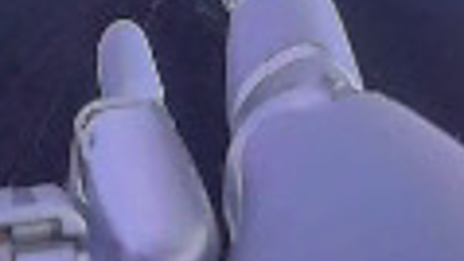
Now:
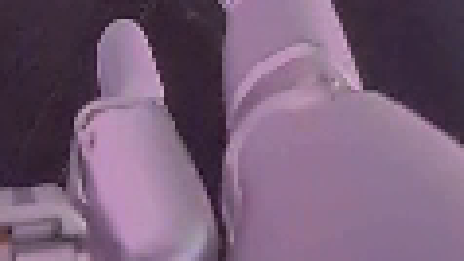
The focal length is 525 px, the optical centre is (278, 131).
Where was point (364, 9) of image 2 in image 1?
[373, 5]
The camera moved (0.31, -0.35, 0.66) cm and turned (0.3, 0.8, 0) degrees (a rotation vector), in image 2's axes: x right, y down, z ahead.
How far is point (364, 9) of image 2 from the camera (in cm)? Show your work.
Same point in image 1: (373, 5)
Lens distortion: too large to triangulate
Depth by eye ~ 109.2 cm
